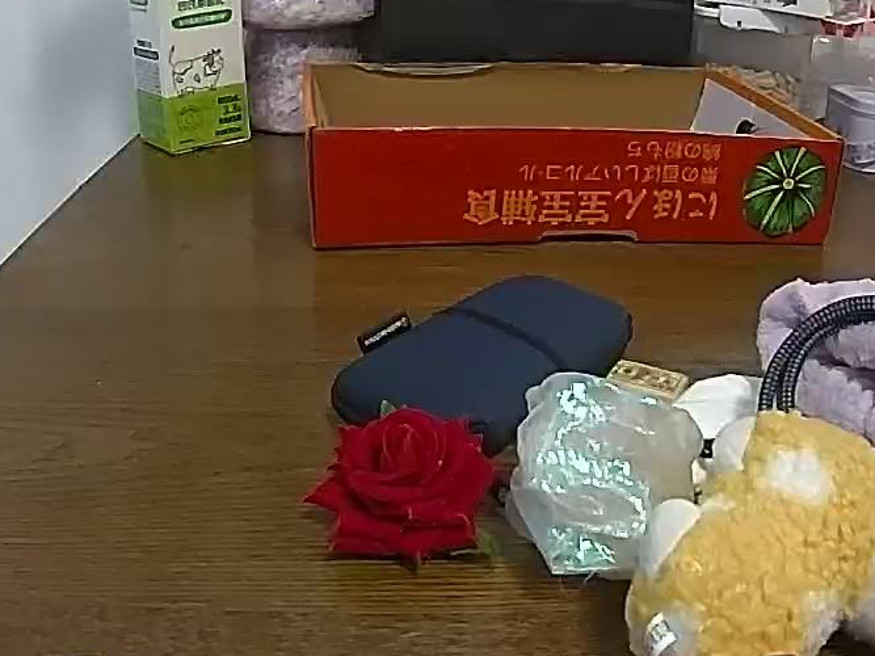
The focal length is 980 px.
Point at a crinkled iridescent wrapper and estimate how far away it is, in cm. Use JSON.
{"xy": [592, 467], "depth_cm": 28.0}
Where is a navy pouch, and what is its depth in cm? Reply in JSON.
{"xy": [480, 341], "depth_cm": 38.3}
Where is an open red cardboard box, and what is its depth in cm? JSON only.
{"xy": [572, 192], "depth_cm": 54.4}
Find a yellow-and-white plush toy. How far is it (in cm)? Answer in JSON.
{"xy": [823, 572], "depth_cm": 24.3}
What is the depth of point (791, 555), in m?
0.241
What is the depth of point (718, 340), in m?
0.459
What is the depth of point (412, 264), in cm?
53.1
